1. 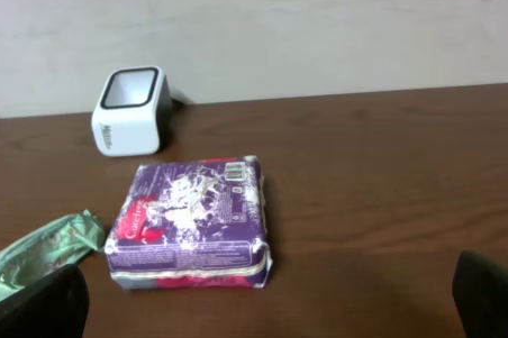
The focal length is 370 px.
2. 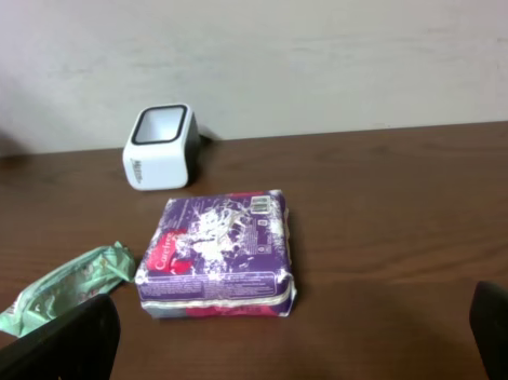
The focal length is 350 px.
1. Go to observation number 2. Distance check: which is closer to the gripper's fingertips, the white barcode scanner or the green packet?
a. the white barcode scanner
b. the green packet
b.
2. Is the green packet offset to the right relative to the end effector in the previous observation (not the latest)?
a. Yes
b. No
b.
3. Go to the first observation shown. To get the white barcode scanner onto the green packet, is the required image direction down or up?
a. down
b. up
a.
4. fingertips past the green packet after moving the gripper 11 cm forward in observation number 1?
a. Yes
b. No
b.
